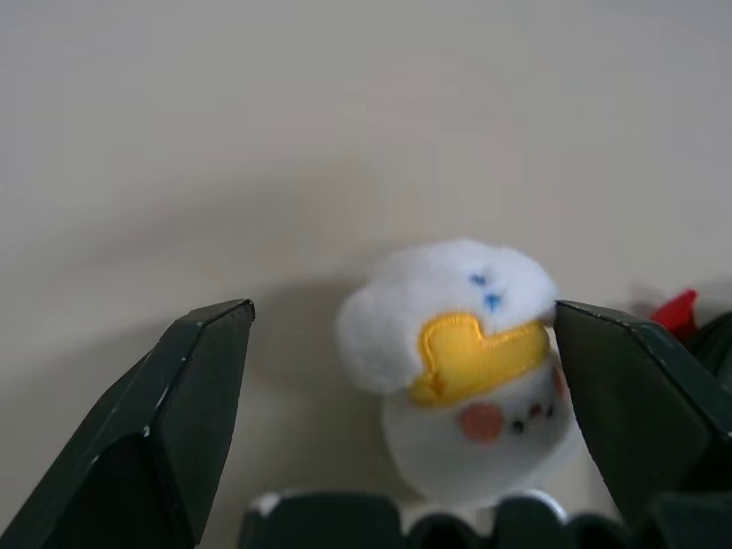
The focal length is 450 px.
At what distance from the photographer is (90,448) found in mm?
58

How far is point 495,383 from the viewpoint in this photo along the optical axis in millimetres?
95

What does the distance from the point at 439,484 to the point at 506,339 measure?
3.3 centimetres

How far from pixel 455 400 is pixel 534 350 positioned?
0.78 inches

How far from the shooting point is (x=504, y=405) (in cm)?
9.3

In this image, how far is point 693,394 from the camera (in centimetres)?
6.2

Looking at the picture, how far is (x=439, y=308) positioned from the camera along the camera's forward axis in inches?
3.93

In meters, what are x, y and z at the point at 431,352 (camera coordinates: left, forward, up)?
(-0.014, 0.097, -0.016)

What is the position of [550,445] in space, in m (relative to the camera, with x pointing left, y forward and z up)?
(-0.038, 0.092, -0.034)

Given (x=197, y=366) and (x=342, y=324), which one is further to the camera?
(x=342, y=324)

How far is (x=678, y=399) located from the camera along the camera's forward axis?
6.3cm

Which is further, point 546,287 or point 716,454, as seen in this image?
point 546,287

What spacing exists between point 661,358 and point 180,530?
2.97 inches

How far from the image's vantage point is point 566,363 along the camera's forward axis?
9.4 centimetres

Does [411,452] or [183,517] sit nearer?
[183,517]

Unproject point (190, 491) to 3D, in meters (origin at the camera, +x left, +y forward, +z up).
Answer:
(0.025, 0.067, -0.031)

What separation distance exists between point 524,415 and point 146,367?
0.232 feet

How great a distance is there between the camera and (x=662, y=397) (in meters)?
0.065

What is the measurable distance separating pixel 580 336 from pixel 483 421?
0.026 metres

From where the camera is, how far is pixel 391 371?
0.331ft

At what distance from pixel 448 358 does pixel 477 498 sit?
0.094 feet
